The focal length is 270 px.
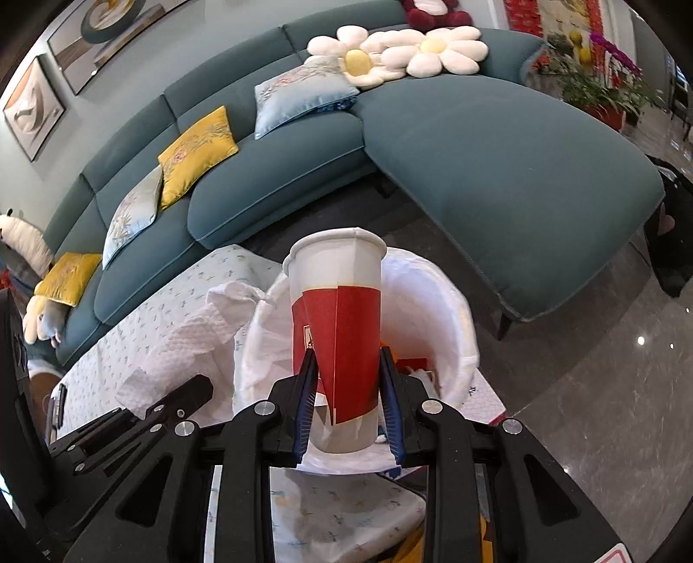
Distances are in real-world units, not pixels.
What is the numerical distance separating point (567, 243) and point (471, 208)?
0.19m

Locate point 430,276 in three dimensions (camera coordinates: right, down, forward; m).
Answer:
(0.088, -0.016, 0.277)

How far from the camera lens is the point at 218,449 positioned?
0.204 ft

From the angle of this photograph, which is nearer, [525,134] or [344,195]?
[525,134]

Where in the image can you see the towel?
(195, 334)

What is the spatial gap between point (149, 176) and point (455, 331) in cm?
142.9

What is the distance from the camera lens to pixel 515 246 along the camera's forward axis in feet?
1.22

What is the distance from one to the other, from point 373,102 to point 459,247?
0.69 m

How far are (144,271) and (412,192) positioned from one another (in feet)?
3.22

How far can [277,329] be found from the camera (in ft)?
1.06

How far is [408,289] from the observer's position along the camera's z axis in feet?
1.10

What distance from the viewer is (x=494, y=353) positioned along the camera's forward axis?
630mm

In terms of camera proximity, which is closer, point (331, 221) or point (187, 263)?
point (187, 263)

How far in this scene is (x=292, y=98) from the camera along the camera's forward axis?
2.641 feet

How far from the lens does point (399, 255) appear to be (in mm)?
303

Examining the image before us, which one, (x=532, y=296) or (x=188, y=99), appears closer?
(x=532, y=296)

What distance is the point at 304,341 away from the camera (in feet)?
0.40

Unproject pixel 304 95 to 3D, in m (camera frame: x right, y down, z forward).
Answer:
(-0.161, -0.727, 0.792)
